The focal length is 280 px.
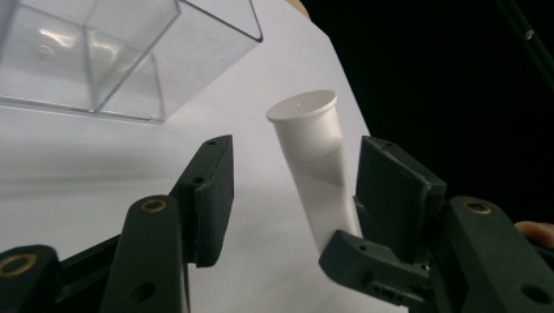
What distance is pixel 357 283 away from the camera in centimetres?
12.0

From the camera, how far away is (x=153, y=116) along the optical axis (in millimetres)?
168

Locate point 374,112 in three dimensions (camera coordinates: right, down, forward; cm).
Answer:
(36.0, -16.3, 105.0)

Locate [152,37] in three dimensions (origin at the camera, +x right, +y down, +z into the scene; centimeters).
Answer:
(-4.8, -4.6, 10.8)

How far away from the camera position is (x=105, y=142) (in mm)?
146

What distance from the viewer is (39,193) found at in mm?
117

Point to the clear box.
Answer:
(124,59)

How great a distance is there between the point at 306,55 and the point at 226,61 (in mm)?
312

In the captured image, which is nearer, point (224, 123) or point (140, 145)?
point (140, 145)

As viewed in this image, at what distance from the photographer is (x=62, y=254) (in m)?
0.114

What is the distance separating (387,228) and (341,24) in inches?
45.63

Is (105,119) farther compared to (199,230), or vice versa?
(105,119)

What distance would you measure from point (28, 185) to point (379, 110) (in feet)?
3.464

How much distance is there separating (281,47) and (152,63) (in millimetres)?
267

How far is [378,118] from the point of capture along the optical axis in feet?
3.423

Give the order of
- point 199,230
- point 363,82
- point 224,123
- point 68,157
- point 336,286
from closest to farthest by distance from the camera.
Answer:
point 199,230
point 68,157
point 224,123
point 336,286
point 363,82

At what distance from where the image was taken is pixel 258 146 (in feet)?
0.806

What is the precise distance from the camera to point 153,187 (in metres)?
0.157
